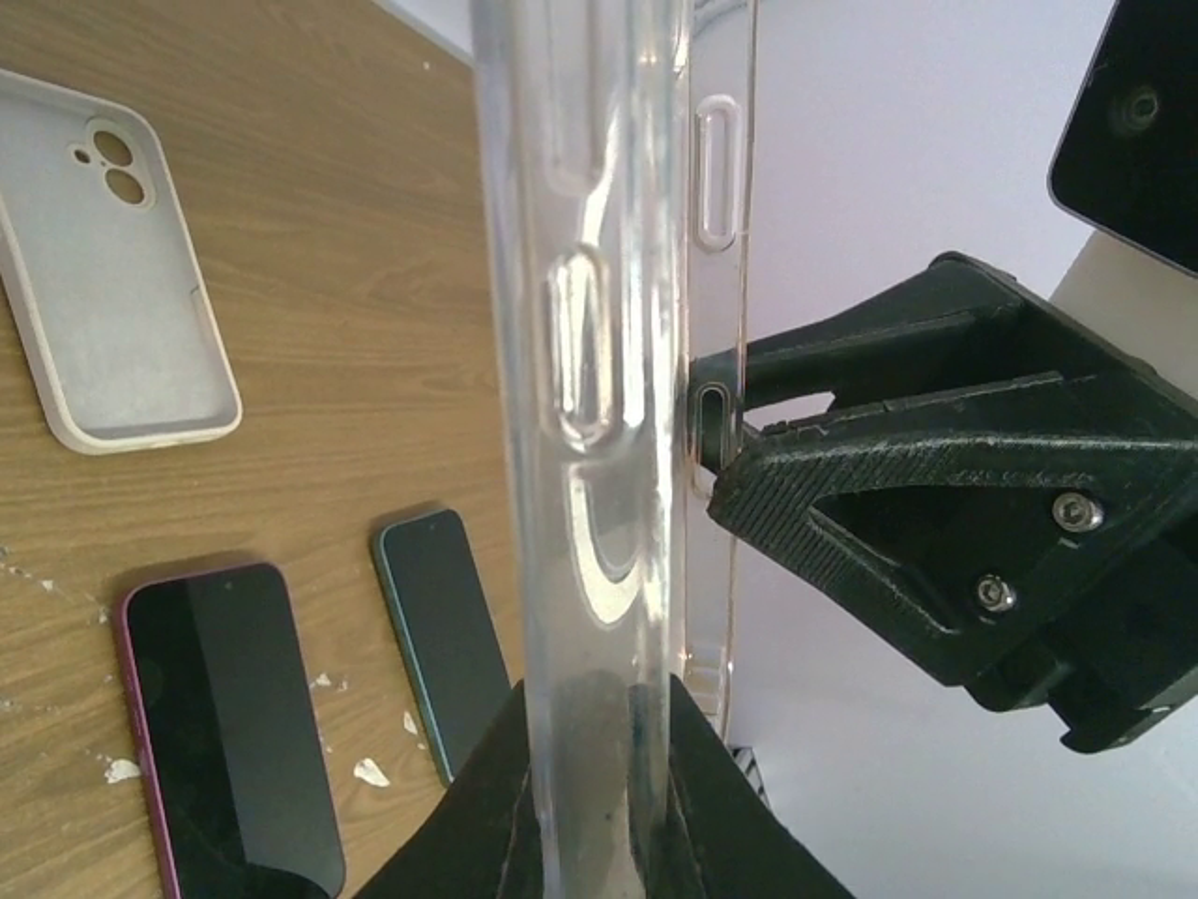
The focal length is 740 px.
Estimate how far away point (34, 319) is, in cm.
26.4
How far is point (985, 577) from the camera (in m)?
0.137
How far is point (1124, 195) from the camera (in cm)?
13.9
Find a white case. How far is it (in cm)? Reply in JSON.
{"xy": [109, 304], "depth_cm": 29.5}
